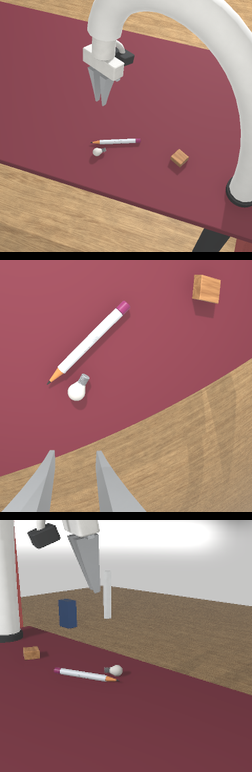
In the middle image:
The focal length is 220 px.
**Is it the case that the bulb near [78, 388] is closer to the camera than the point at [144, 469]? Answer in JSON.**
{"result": true}

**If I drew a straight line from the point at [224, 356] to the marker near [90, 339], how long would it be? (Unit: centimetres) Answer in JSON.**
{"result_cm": 24}

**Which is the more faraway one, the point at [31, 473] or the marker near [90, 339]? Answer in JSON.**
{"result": "point at [31, 473]"}

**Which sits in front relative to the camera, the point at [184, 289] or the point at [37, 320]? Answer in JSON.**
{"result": "point at [37, 320]"}

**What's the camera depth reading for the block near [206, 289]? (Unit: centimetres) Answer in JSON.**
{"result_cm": 27}

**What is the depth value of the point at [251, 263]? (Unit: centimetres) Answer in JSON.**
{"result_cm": 30}

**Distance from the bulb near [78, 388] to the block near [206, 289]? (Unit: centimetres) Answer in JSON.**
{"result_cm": 22}

